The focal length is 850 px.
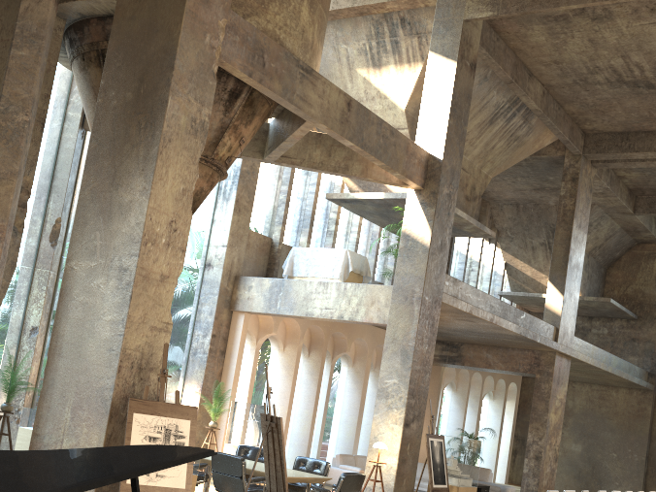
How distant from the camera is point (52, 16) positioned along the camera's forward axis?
9.44 meters

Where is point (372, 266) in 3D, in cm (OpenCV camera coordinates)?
(112, 53, 2156)

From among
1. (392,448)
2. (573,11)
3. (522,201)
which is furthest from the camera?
(522,201)

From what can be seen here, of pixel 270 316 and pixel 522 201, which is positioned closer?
pixel 270 316

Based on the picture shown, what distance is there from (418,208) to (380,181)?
2.62 feet

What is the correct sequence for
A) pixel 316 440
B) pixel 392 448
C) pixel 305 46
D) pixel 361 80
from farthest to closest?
pixel 316 440
pixel 361 80
pixel 392 448
pixel 305 46

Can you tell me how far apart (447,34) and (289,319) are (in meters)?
6.93

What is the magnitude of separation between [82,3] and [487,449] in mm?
21126

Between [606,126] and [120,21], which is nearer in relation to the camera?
[120,21]

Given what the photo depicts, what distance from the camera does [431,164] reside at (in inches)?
590

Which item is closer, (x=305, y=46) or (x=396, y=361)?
(x=305, y=46)

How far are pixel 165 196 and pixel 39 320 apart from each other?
6.29 meters

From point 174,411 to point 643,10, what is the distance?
37.2 feet

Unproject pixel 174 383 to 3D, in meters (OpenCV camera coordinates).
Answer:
(-10.16, 9.13, 56.14)

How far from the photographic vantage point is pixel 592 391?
1128 inches

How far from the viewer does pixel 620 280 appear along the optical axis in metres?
29.1

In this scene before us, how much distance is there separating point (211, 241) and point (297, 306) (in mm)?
2463

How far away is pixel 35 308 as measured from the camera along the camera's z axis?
13989 mm

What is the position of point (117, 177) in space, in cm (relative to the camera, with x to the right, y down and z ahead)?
(-216, -70, 892)

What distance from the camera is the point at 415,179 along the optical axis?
14677 millimetres

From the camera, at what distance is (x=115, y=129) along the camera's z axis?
29.9 feet

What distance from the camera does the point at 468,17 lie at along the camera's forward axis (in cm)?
1529

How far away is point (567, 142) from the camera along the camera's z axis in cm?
2057
